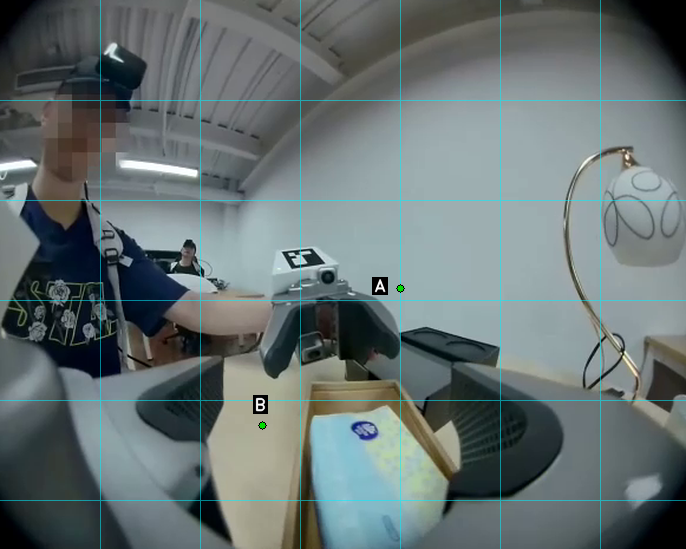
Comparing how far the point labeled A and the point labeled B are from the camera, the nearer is the point labeled B.
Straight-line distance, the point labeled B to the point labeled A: 892 mm.
